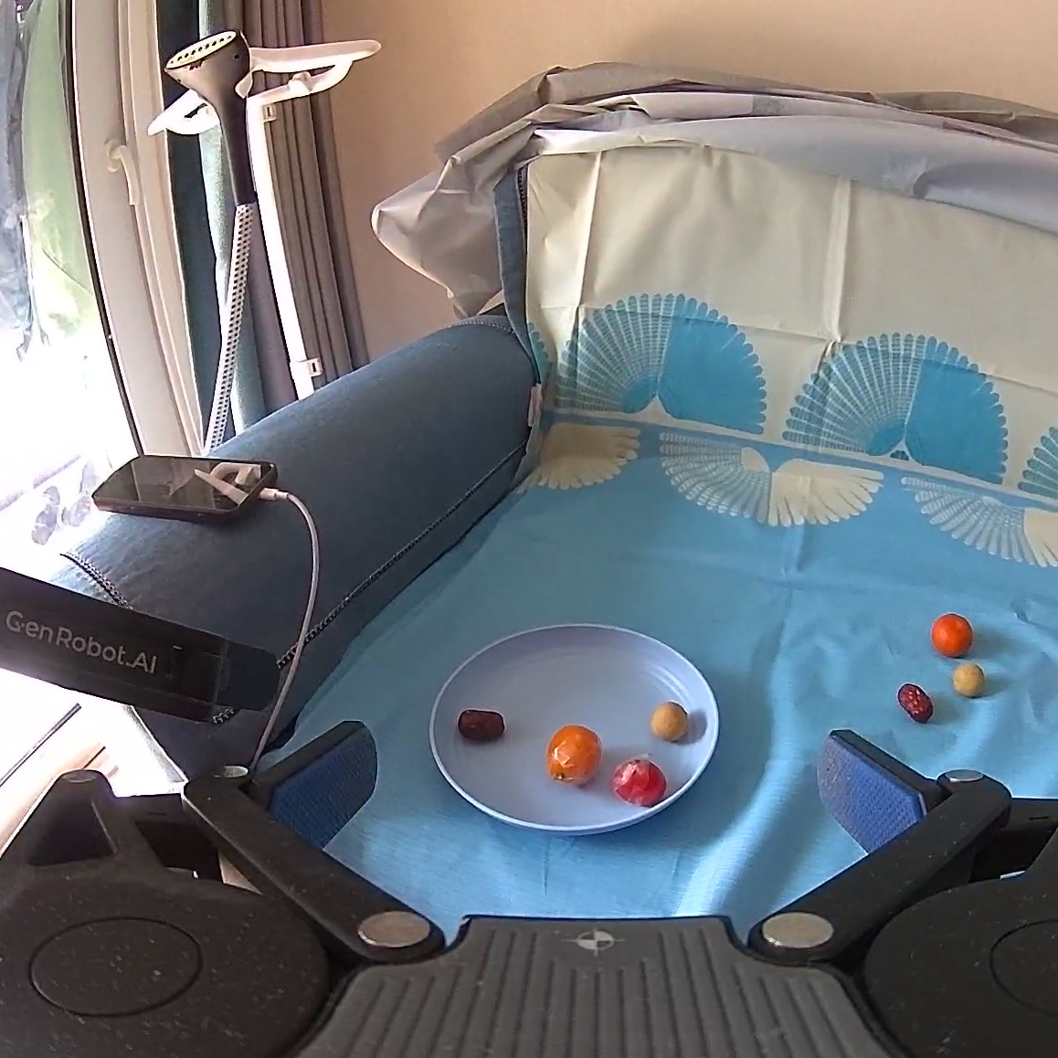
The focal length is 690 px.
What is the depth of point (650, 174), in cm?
71.6
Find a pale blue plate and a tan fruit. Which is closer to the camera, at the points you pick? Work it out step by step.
Pale blue plate: at (513, 809), depth ≈ 41.2 cm
Tan fruit: at (968, 679), depth ≈ 46.7 cm
Compare the depths: 41.2 < 46.7
Answer: pale blue plate
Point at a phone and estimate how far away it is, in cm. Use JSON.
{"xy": [184, 488], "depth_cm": 46.0}
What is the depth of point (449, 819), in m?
0.409
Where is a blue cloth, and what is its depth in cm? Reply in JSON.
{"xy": [788, 599], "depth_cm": 59.1}
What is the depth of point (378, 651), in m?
0.521
